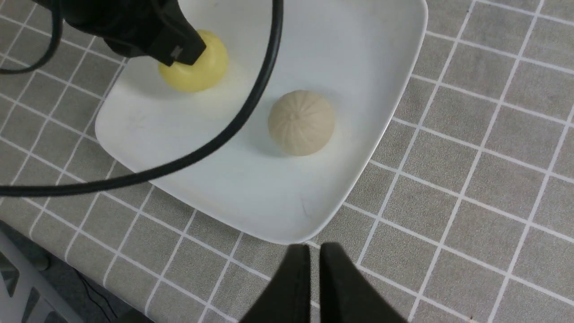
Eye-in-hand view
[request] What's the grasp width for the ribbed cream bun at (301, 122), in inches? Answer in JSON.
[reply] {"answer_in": 2.1}
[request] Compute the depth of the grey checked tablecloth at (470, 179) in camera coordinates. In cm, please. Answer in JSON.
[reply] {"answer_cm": 30.5}
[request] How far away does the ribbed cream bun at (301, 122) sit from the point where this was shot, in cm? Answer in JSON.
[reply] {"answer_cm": 30.2}
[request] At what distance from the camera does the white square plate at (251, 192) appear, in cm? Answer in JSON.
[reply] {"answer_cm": 34.0}
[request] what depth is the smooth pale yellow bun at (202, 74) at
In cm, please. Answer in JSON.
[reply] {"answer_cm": 34.0}
